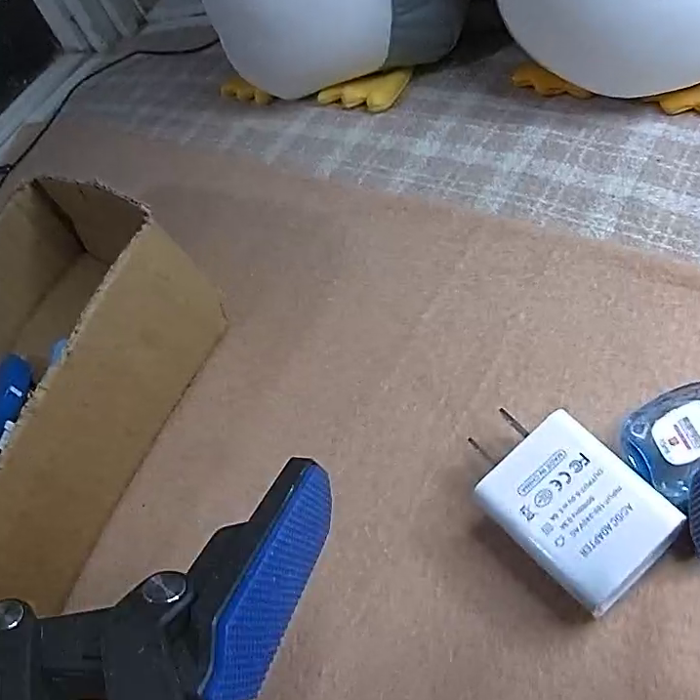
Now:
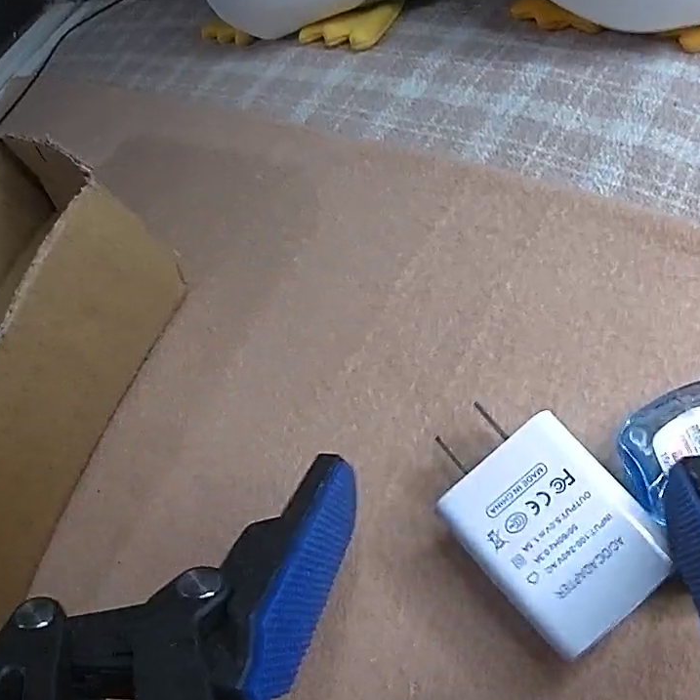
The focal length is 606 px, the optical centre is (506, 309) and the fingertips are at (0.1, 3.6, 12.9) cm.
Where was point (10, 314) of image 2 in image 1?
[75, 335]
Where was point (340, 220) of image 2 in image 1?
[368, 263]
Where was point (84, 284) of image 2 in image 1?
[142, 311]
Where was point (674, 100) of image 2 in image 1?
[657, 156]
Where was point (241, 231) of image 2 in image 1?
[277, 273]
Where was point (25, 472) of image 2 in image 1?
[77, 483]
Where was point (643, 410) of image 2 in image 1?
[641, 410]
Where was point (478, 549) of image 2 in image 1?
[512, 522]
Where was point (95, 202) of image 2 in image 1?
[153, 238]
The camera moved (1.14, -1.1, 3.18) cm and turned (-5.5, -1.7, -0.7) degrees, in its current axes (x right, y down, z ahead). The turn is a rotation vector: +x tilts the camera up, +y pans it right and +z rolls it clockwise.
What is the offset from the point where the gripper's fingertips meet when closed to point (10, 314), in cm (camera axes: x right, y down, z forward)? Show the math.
Same point in image 1: (75, 335)
Lens distortion: too large to triangulate
Depth ≈ 13.8 cm
Right of the camera ≈ -15.1 cm
Down from the camera ≈ 0.1 cm
Offset = (right, down, depth) - fingertips = (-15.1, 0.1, 13.8) - (0.1, 3.6, 12.9) = (-15.2, -3.5, 0.9) cm
Between the fingers? no
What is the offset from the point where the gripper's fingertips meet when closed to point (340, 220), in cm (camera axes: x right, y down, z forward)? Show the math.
Same point in image 1: (368, 263)
Lens distortion: too large to triangulate
Depth ≈ 21.0 cm
Right of the camera ≈ -6.0 cm
Down from the camera ≈ -3.2 cm
Offset = (right, down, depth) - fingertips = (-6.0, -3.2, 21.0) - (0.1, 3.6, 12.9) = (-6.1, -6.8, 8.1) cm
Between the fingers? no
